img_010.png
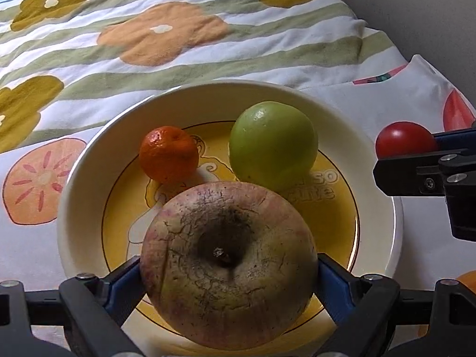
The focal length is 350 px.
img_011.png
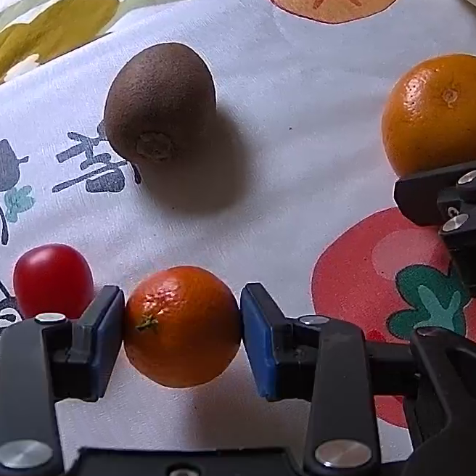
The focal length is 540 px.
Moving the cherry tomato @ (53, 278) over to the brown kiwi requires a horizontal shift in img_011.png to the right.
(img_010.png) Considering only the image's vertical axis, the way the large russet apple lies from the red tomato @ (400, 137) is down.
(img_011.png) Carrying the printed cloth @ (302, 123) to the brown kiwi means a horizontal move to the left in the frame.
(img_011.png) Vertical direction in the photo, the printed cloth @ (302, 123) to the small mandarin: down.
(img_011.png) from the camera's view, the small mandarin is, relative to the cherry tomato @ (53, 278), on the right.
